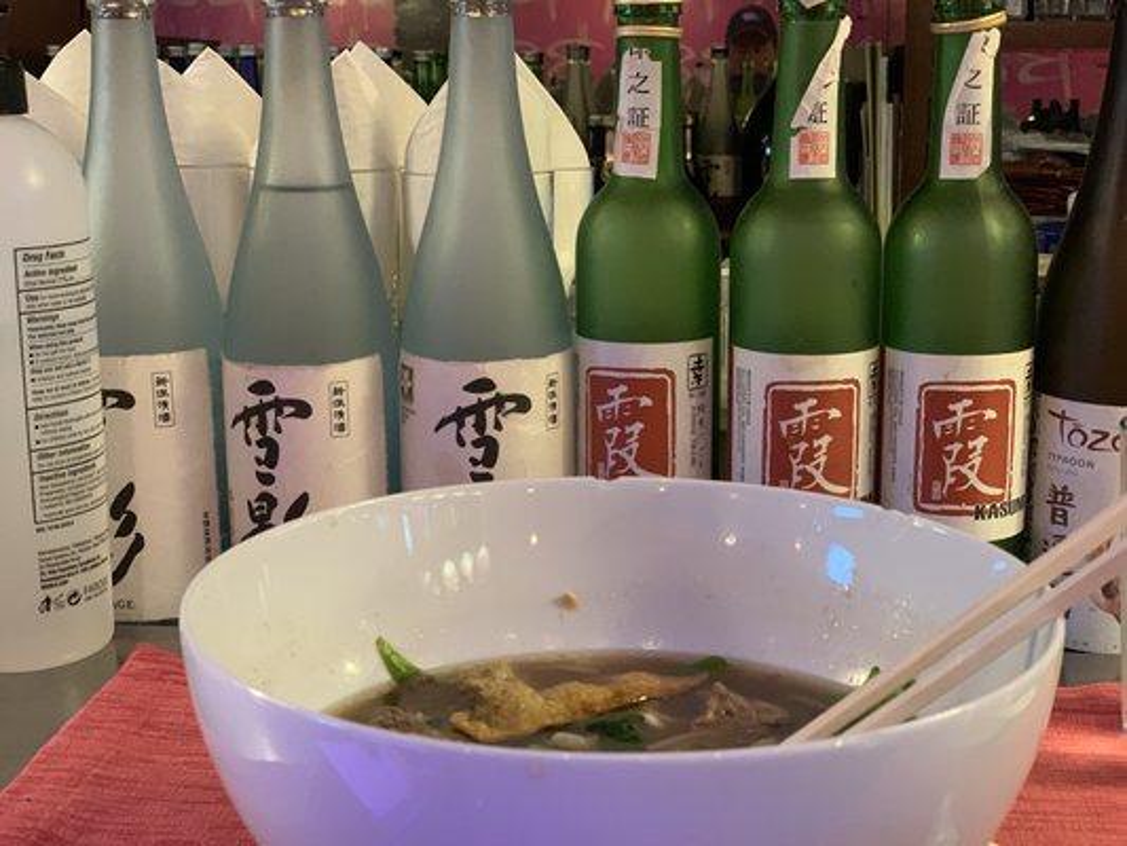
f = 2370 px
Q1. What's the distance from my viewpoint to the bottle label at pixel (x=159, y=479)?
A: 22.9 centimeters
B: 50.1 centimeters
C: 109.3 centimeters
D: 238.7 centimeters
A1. C

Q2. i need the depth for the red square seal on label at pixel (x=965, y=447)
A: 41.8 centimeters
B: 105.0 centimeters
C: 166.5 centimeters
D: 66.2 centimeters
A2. B

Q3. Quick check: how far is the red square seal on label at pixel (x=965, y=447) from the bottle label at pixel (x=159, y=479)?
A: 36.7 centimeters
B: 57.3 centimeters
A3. A

